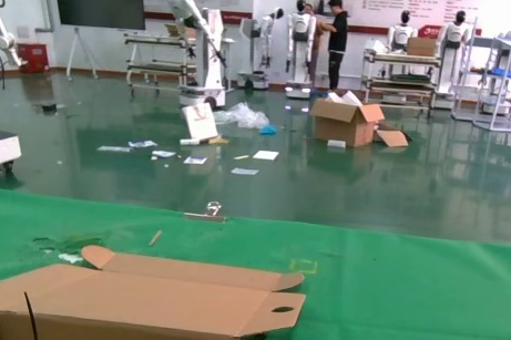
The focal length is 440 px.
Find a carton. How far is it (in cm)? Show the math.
Position in the image: (348, 123)
Endpoints: (315, 120), (373, 126)
Size in pixels = sqrt((373 - 315)^2 + (126 - 120)^2) = 58 px
Physical size: about 56.8 cm
Distance = focal length * physical size / size in pixels = 440 * 56.8 / 58 = 430.9 cm
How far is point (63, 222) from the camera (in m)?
0.693
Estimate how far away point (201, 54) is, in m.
4.580
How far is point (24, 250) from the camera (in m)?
0.599
